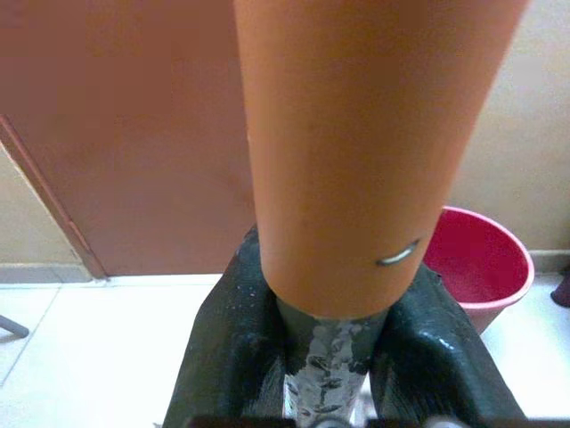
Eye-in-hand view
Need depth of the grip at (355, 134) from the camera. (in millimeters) 47 millimeters
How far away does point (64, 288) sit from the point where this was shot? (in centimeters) 103.2 centimeters
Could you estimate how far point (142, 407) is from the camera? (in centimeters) 79.0 centimeters
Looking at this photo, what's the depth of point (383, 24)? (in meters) 0.039 meters
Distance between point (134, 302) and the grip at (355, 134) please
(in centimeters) 105.7 centimeters
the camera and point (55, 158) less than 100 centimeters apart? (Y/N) Y
